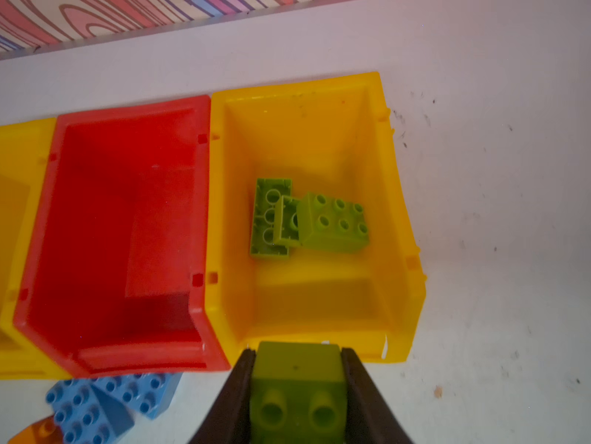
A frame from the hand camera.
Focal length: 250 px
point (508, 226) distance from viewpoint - 21 centimeters
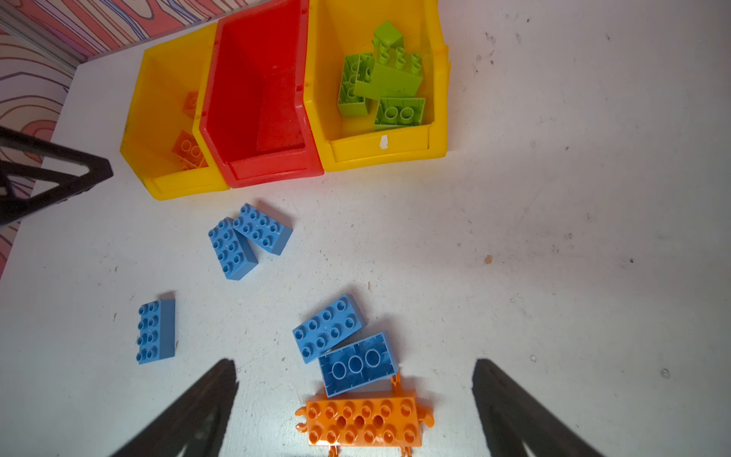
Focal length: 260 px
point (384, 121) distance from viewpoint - 28 centimeters
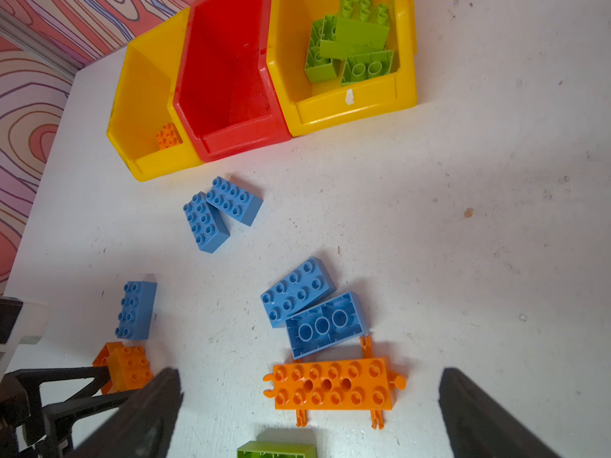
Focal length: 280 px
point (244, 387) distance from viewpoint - 27 centimeters
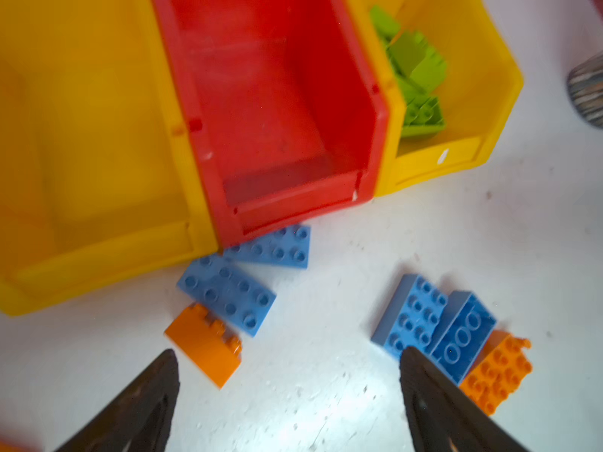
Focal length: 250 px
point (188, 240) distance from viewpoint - 16 centimeters
